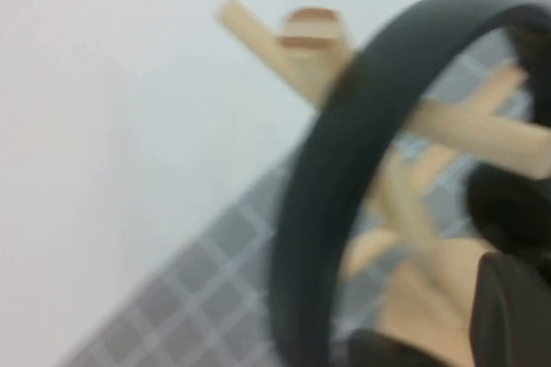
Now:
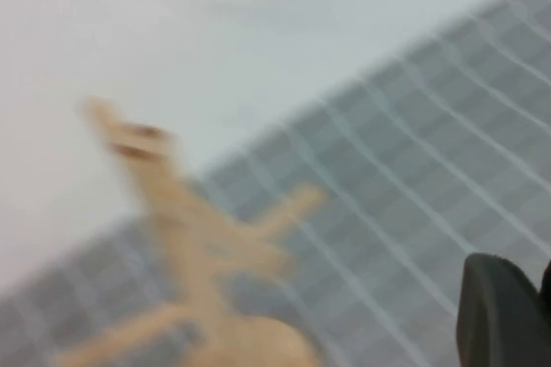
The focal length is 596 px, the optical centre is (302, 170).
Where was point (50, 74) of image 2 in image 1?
[206, 20]
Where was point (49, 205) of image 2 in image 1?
[223, 158]
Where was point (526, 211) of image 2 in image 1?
out of view
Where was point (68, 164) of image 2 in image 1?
[234, 114]
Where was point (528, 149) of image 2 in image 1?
out of view
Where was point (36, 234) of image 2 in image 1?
[215, 188]
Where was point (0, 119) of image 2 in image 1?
[167, 74]
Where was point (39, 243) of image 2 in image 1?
[219, 197]
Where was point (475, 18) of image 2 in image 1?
out of view
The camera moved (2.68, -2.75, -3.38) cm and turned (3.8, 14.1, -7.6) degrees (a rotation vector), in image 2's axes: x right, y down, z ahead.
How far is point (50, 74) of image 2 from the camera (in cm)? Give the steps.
Same point in image 1: (206, 20)
Lens distortion: small
Corrected for the turn = (206, 20) rotated by (-3.8, -14.1, 7.6) degrees = (69, 31)
Shift in y = 31 - 74 = -43 px
Pixels from centre = 31 - 170 = -139 px
Depth = (focal length * move down - pixels from centre * move ahead) / shift = (596 * (-2.75) - (-139) * (-3.38)) / (-43) = (-1639 - 469.82) / (-43) = -2108.82 / (-43) = 49.0 cm
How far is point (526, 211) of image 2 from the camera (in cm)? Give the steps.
Same point in image 1: out of view, so can't triangulate
Estimated depth: about 53.1 cm
